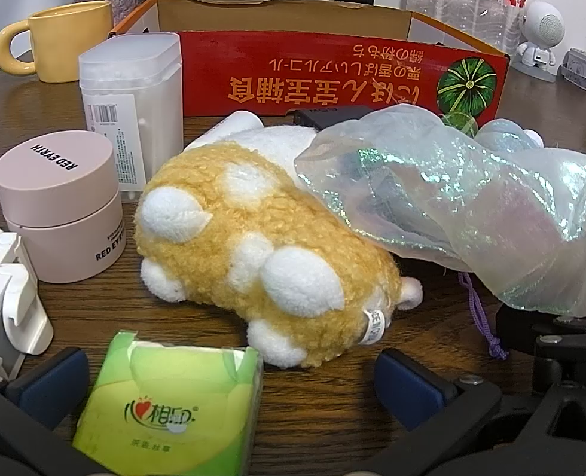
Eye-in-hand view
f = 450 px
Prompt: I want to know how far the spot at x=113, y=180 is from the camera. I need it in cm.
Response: 17.6 cm

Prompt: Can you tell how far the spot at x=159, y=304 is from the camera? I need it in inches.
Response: 6.9 in

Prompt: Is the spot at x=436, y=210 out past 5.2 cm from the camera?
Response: Yes

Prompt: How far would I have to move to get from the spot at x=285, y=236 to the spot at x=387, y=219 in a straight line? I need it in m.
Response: 0.031 m

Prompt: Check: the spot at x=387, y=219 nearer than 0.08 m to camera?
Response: No

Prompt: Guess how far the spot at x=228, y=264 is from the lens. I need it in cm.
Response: 14.3 cm

